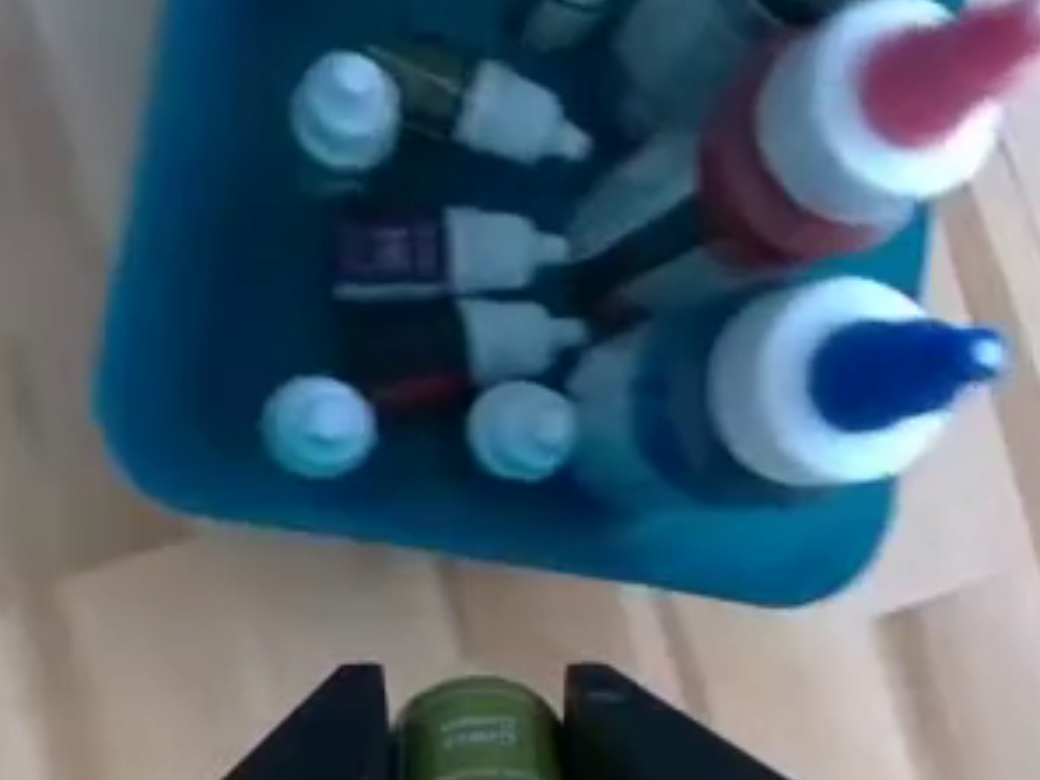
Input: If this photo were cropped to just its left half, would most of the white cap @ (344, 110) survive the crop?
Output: Yes
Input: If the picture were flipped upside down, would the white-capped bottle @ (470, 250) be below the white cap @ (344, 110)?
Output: No
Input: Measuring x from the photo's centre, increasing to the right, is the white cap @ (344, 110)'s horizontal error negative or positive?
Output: Negative
